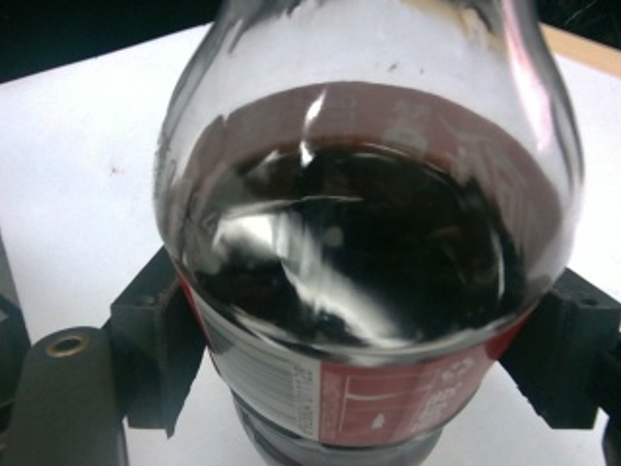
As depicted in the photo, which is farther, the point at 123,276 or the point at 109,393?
the point at 123,276

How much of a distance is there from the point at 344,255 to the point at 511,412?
7.20 inches

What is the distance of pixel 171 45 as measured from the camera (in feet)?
1.472

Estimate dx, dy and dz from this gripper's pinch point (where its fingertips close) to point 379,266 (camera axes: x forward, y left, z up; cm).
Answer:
(-5.4, -0.2, 0.2)

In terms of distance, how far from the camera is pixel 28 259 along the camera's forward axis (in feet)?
0.858

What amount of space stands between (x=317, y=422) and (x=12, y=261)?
0.269 meters

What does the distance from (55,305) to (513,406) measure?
24.9cm

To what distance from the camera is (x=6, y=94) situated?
393mm

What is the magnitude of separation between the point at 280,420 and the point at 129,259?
0.216m

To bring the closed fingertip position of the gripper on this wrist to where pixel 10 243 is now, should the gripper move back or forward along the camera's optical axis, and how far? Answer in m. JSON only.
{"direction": "forward", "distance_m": 0.158}

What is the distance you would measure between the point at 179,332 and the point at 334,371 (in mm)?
34

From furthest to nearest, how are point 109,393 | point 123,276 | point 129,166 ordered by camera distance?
point 129,166, point 123,276, point 109,393

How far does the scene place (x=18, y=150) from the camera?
0.336 meters

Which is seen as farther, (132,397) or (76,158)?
(76,158)

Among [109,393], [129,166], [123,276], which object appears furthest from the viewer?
[129,166]

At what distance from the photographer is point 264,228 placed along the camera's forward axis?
6.0 cm

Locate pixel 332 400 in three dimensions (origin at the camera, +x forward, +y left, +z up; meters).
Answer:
(0.063, -0.003, -0.025)

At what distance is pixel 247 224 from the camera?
0.060 m

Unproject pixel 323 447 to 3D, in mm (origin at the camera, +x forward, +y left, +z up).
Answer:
(77, -2, -39)

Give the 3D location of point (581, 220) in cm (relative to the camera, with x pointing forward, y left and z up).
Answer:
(27.8, -17.8, 0.8)

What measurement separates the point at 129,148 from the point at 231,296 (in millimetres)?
318

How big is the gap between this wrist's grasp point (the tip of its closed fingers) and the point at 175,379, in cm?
5.2

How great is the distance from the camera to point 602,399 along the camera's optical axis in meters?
0.073

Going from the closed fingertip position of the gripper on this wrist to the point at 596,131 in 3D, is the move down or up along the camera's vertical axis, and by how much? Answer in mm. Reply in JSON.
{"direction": "up", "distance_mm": 90}

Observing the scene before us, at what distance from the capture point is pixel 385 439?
7.3 centimetres

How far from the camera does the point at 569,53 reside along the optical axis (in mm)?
433
